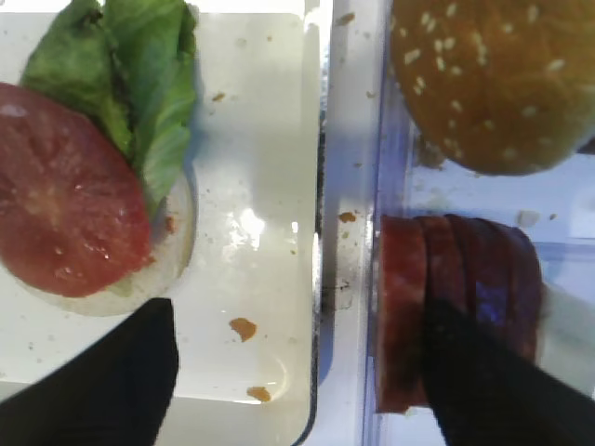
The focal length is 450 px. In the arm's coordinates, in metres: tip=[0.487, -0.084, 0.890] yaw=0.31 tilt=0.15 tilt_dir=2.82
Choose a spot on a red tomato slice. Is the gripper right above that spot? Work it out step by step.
Red tomato slice: at (75, 225)
Where the gripper would land: (314, 259)
Offset right in the image ≈ -0.083 m
Offset up in the image ≈ 0.014 m
Image right, in the arm's axes = (cos(yaw), sin(yaw)) = (cos(0.31), sin(0.31)) = (0.952, 0.305)
Image up, in the arm's axes = (-sin(yaw), cos(yaw)) = (-0.305, 0.952)
Move = offset right · image right + offset up · image up = -0.083 · (0.952, 0.305) + 0.014 · (-0.305, 0.952) = (-0.083, -0.012) m
Goal = tip + move = (0.487, -0.084) + (-0.083, -0.012) = (0.404, -0.096) m
Length of the move = √((-0.083)² + (-0.012)²) = 0.084 m
Lined up (within 0.02 m)? 0.084 ≥ 0.02, so no
